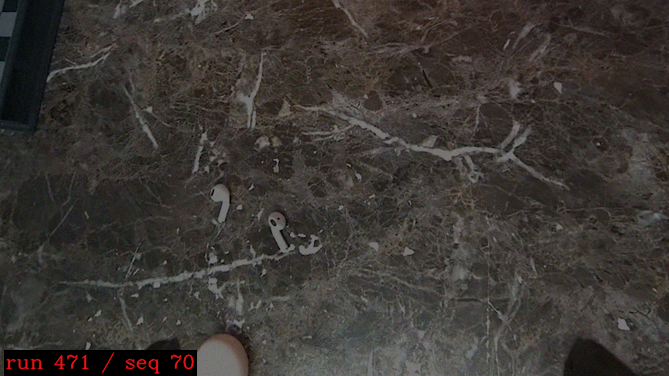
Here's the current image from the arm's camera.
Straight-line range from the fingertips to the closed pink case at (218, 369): 28.4 centimetres.
